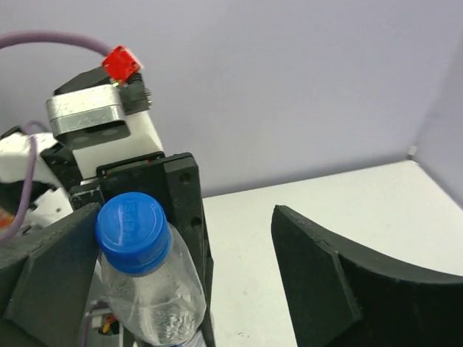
Suppose the red connector and a cup placed at the exact middle of the image trade positions. Which way does the red connector travel, left or right?
right
If you spun the picture half a turn, which of the red connector or the blue cap located at (134, 237) would sit lower in the frame?
the red connector
After turning this image 90 degrees to the left, is the red connector in the top or bottom half?
bottom
Should a person facing the camera turn right to look at the blue cap located at (134, 237)?
yes
If the photo is rotated 90 degrees clockwise, which ends up farther left: the red connector or the blue cap located at (134, 237)?
the blue cap
